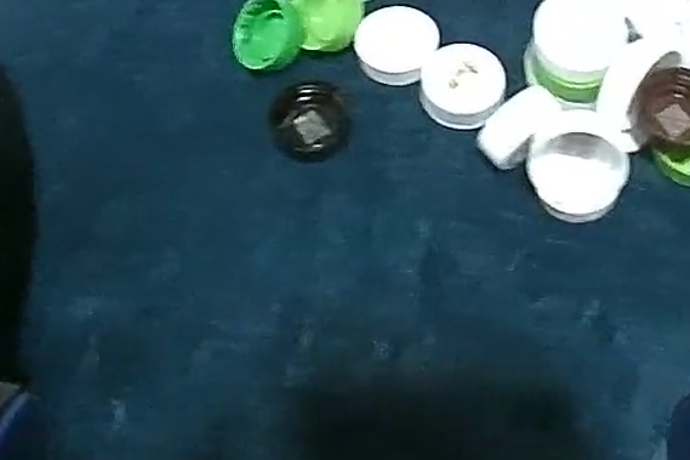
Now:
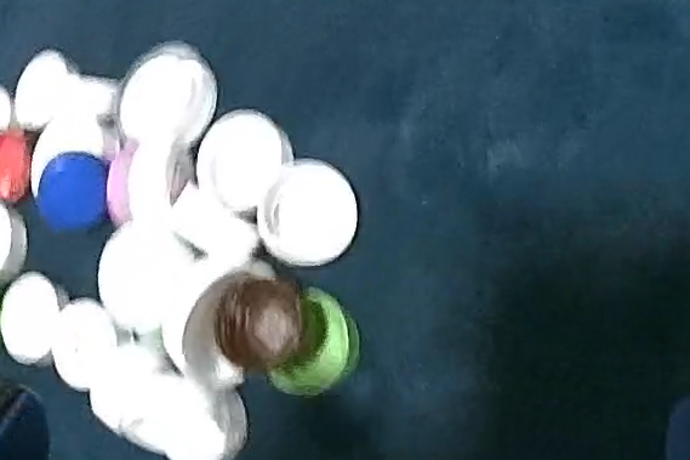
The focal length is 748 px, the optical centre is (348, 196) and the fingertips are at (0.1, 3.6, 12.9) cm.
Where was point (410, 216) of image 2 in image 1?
out of view
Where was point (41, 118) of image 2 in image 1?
out of view
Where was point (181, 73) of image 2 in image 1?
out of view
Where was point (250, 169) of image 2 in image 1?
out of view
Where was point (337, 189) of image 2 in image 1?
out of view
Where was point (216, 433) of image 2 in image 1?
[610, 186]
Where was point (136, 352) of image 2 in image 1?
[541, 99]
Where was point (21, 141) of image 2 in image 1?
out of view
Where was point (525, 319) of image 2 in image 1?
out of view
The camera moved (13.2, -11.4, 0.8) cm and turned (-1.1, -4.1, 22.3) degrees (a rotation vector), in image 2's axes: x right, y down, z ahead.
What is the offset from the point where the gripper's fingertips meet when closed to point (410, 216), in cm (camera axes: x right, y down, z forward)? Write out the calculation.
Same point in image 1: out of view, so can't triangulate
Depth by eye ≈ 22.6 cm
Right of the camera = (x - centre x) · depth / focal length = (410 - 348) · 22.6 / 748 = 1.9 cm
Down from the camera = (y - centre y) · depth / focal length = (216 - 196) · 22.6 / 748 = 0.6 cm
From the fingertips = (right, down, depth) - fingertips = (1.9, 0.6, 22.6) - (0.1, 3.6, 12.9) = (1.8, -3.0, 9.7) cm
Between the fingers? no
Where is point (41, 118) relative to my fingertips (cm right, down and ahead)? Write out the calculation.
Same point in image 1: out of view, so can't triangulate
Depth by eye ≈ 28.2 cm
Right of the camera ≈ -12.3 cm
Down from the camera ≈ -3.1 cm
From the fingertips = (right, down, depth) - fingertips = (-12.3, -3.1, 28.2) - (0.1, 3.6, 12.9) = (-12.4, -6.7, 15.3) cm
Between the fingers? no
